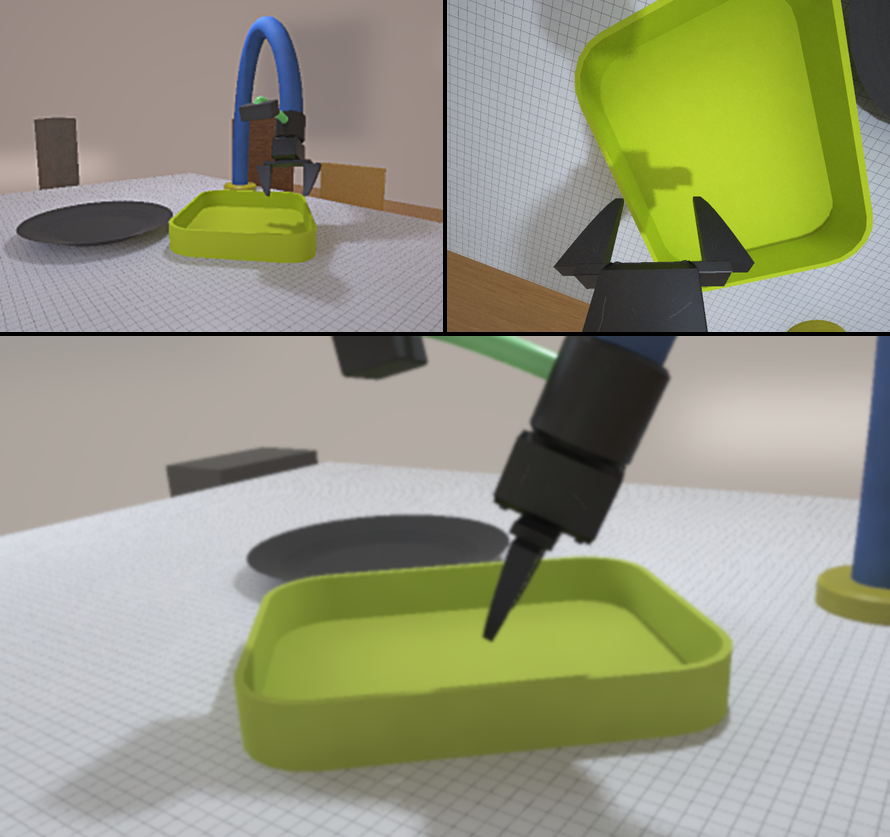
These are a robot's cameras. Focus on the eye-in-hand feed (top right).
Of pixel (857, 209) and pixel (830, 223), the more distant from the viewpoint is pixel (830, 223).
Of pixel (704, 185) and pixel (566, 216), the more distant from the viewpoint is pixel (566, 216).
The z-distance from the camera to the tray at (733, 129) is 0.176 m.
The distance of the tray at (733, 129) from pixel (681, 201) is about 0.103 m.
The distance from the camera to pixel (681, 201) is 0.201 m.
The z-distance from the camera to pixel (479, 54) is 0.186 m.
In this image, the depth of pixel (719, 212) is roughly 0.200 m.
